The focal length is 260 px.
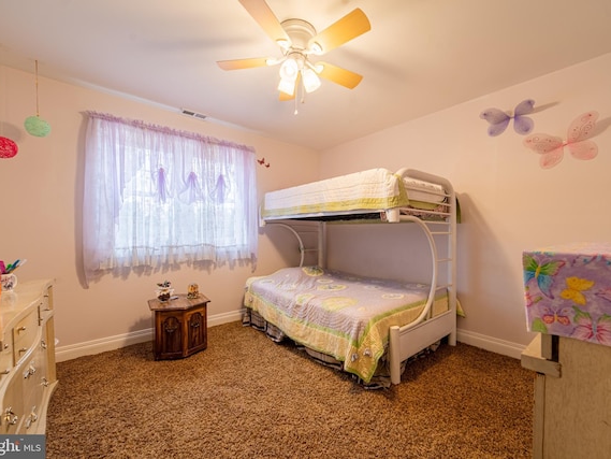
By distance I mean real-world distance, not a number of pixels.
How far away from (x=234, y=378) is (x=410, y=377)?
4.31 ft

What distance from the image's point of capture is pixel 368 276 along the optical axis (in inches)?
130

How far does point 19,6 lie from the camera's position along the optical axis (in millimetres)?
1559

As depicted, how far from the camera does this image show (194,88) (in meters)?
2.40

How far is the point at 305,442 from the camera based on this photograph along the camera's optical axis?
136 cm

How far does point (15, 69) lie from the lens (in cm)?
215

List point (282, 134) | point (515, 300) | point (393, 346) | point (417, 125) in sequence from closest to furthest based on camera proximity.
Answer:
point (393, 346) < point (515, 300) < point (417, 125) < point (282, 134)

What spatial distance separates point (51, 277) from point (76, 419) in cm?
128

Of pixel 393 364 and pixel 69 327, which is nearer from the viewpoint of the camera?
pixel 393 364

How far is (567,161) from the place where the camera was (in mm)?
1957

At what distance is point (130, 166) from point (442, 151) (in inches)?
124

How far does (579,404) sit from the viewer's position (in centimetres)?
58

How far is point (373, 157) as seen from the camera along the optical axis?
336 cm

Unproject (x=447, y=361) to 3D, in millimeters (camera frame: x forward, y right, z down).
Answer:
(2134, 1191, 1101)

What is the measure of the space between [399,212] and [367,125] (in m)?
1.64

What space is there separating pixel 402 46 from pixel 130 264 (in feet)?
9.74

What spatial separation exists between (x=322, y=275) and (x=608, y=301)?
109 inches

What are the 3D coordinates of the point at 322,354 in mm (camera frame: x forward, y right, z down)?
(2153, 150, 1028)

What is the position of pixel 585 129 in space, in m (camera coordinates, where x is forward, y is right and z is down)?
(1.88, 2.11, -0.75)

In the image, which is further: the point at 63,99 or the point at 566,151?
the point at 63,99

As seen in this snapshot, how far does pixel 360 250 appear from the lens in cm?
347

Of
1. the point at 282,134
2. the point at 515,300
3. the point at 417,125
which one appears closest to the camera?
the point at 515,300

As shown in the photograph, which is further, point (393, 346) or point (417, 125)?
point (417, 125)
